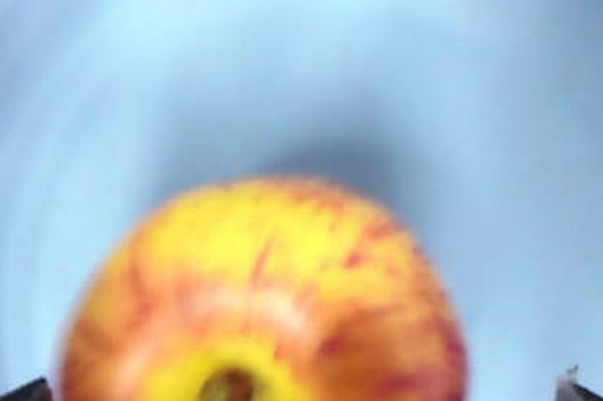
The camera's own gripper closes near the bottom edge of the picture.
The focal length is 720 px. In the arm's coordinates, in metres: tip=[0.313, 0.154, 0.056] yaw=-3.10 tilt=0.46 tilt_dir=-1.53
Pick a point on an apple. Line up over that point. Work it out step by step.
Apple: pixel (261, 382)
Where the gripper would land: (311, 398)
Gap right in the picture ≈ -0.009 m
Gap up in the picture ≈ 0.005 m
Picture right, in the arm's axes = (cos(yaw), sin(yaw)) = (cos(-3.10), sin(-3.10)) = (-0.999, -0.042)
Picture up, in the arm's axes = (-sin(yaw), cos(yaw)) = (0.042, -0.999)
Move = gap right × picture right + gap up × picture up = -0.009 × (-0.999, -0.042) + 0.005 × (0.042, -0.999) = (0.009, -0.005) m
Target = tip + move = (0.313, 0.154) + (0.009, -0.005) = (0.322, 0.149) m
Length of the move = √(0.009² + (-0.005)²) = 0.010 m
Lined up already (within 0.02 m)? 0.010 < 0.02, so yes
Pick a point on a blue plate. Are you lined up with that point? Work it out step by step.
Blue plate: pixel (558, 84)
Where the gripper would land: (311, 398)
Gap right in the picture ≈ 0.057 m
Gap up in the picture ≈ 0.072 m
Picture right, in the arm's axes = (cos(yaw), sin(yaw)) = (cos(-3.10), sin(-3.10)) = (-0.999, -0.042)
Picture up, in the arm's axes = (-sin(yaw), cos(yaw)) = (0.042, -0.999)
Move = gap right × picture right + gap up × picture up = 0.057 × (-0.999, -0.042) + 0.072 × (0.042, -0.999) = (-0.054, -0.074) m
Target = tip + move = (0.313, 0.154) + (-0.054, -0.074) = (0.259, 0.080) m
Length of the move = √((-0.054)² + (-0.074)²) = 0.092 m
Lined up (within 0.02 m)? 0.092 ≥ 0.02, so no
